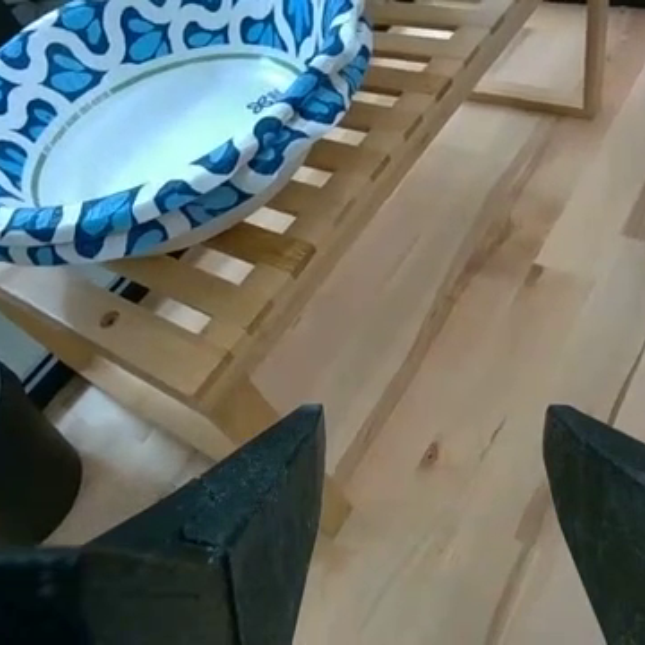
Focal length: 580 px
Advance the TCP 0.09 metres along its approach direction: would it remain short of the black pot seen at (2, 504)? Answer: Yes.
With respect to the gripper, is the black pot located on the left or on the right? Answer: left
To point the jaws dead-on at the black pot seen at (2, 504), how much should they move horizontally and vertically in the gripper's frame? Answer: 0.223 metres left, then 0.146 metres down.
